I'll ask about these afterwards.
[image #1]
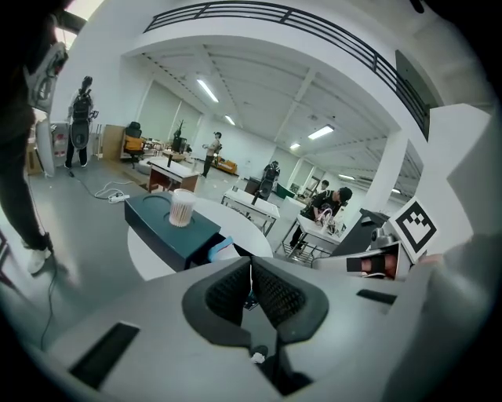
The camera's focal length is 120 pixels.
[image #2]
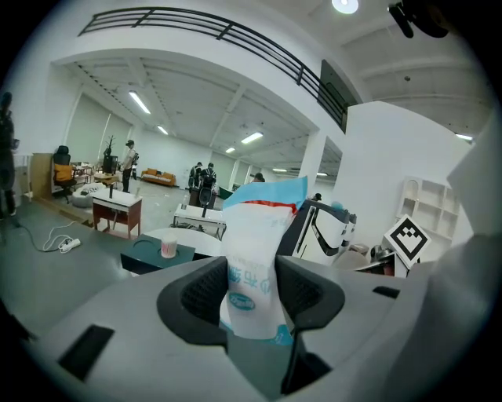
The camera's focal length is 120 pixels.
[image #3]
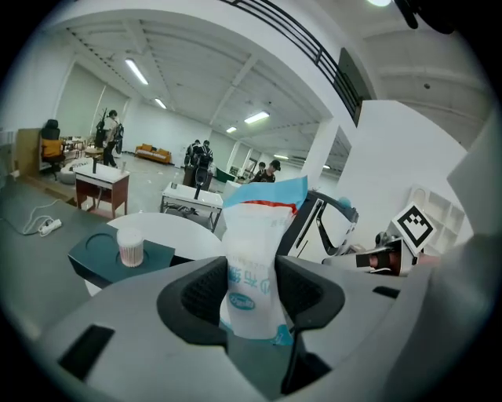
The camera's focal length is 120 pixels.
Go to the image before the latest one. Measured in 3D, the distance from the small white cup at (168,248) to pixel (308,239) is 1.36 m.
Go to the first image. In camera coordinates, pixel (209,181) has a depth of 4.11 m.
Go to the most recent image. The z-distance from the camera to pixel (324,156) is 1.80 m.
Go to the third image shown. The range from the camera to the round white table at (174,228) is 0.48 m.
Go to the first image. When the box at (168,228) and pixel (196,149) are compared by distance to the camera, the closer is the box at (168,228).
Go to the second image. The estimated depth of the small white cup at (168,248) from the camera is 0.36 m.
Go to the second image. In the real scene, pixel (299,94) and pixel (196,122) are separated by 3.82 m, point to point.
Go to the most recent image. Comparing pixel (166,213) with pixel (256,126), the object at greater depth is pixel (256,126).
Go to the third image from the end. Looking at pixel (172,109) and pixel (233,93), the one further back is pixel (172,109).
